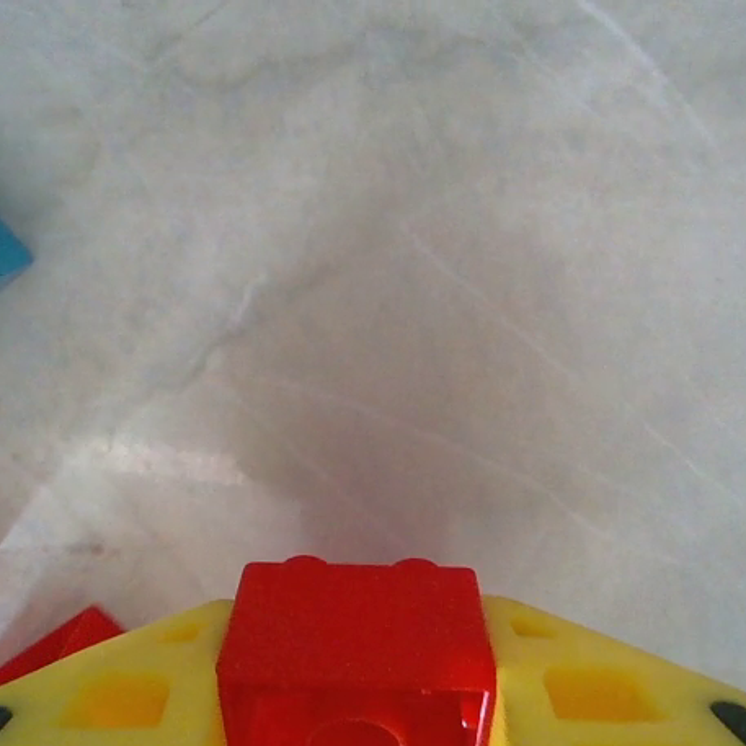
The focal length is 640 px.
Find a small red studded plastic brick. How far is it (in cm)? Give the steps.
Pixel: (353, 629)
Opposite edges: (217, 670), (495, 670)
Span in the image = 495 - 217 = 278 px
True span ≈ 3.0 cm
Distance from the camera = focal length × true span / span in the image = 640 × 3.0 / 278 = 6.9 cm
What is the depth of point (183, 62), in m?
0.082
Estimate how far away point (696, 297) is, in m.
0.089
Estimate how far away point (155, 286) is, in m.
0.095
